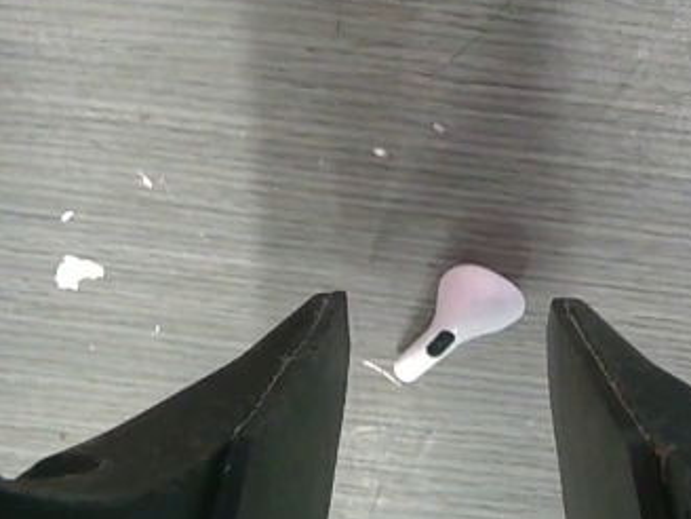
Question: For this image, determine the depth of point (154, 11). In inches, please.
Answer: 5.6

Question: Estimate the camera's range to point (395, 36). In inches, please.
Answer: 5.5

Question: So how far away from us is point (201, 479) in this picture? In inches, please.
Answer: 2.9

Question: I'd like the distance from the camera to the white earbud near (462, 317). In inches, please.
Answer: 6.3

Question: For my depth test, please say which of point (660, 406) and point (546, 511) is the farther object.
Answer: point (546, 511)

